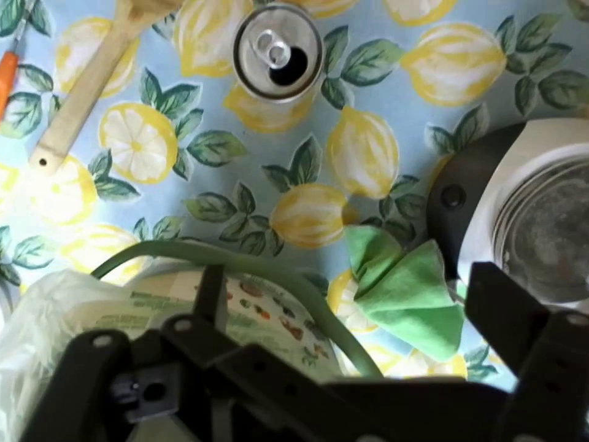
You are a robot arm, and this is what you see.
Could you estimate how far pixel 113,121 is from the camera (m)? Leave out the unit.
0.423

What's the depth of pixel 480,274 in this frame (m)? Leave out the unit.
0.155

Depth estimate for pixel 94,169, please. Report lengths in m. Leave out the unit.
0.437

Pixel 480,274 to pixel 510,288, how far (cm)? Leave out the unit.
1.6

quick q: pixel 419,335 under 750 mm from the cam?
yes

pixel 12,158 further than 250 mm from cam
yes

